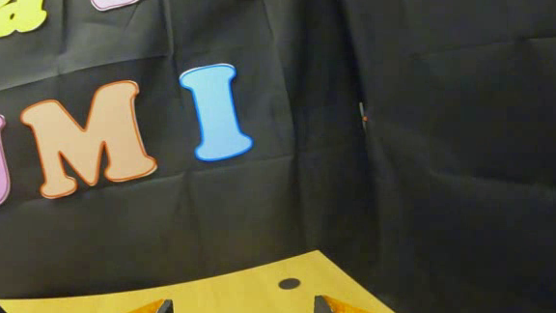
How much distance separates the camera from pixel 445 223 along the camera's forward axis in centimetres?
79.0

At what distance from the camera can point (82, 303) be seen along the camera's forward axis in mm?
669

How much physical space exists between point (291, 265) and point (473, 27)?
2.873 ft

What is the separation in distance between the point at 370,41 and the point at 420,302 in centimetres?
96.0

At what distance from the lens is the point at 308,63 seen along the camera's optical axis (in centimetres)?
97.9

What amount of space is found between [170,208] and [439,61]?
86.7 centimetres

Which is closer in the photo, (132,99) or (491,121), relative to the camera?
(491,121)

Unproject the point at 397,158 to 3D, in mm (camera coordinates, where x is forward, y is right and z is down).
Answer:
(938, 370, 0)

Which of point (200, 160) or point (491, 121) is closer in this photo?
point (491, 121)

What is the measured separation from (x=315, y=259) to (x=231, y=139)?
1.499 ft

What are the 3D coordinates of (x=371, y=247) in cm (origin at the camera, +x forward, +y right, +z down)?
(104.9, 33.8, 35.1)

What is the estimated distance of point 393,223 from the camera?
966mm

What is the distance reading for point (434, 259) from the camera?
32.27 inches

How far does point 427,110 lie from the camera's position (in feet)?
2.679

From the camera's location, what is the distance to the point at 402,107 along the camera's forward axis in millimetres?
895

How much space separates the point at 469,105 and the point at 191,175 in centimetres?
76.9

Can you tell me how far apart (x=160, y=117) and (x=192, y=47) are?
0.257 meters

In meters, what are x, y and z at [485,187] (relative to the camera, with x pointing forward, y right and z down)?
(0.677, 0.527, 0.069)

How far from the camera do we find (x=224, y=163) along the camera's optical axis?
34.77 inches

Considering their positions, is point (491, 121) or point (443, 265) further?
point (443, 265)

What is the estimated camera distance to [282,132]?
3.070 ft
